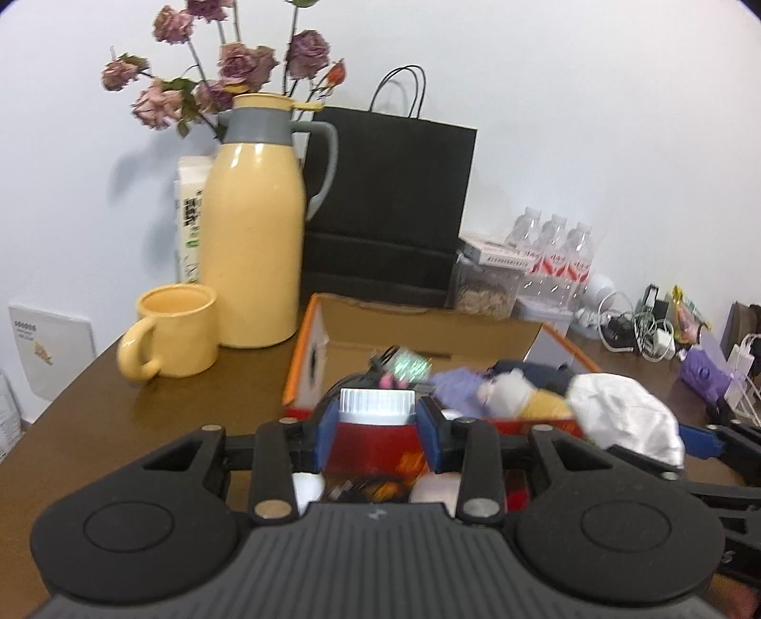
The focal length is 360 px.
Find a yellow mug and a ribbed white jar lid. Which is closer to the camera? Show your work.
Yellow mug: pixel (171, 331), depth ≈ 32.1 cm
Ribbed white jar lid: pixel (377, 401), depth ≈ 13.6 cm
Comparison: 13.6 < 32.1
Answer: ribbed white jar lid
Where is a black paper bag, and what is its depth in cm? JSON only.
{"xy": [385, 214], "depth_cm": 52.2}
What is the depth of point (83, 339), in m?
0.686
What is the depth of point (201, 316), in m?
0.342
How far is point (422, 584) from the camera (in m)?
0.041
